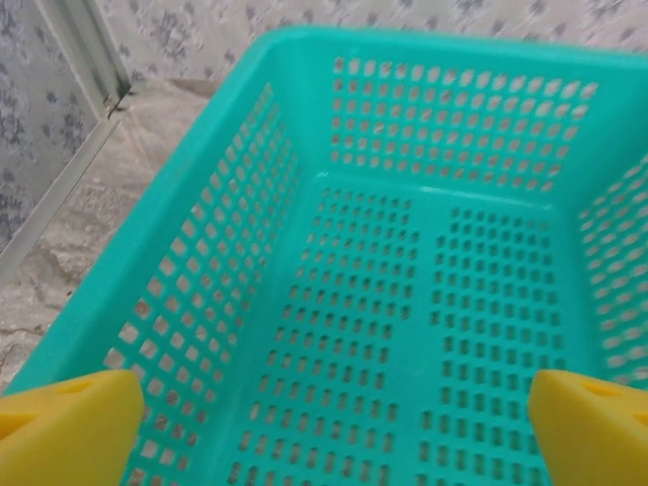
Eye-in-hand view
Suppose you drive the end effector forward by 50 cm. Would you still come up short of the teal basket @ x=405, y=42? no
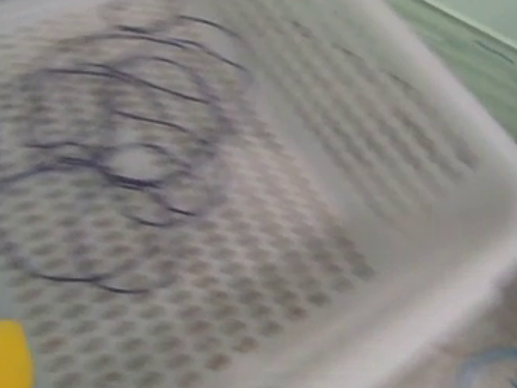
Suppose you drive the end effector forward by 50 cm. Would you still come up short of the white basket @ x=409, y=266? no
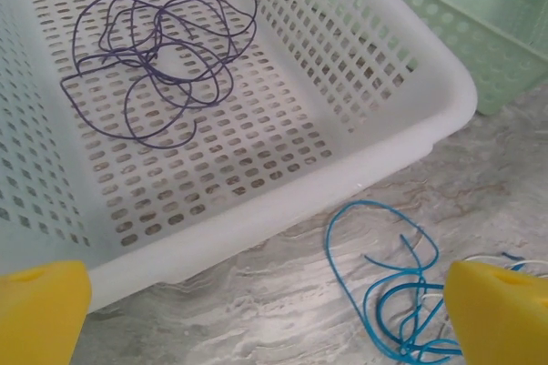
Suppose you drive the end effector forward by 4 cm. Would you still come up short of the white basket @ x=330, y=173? yes
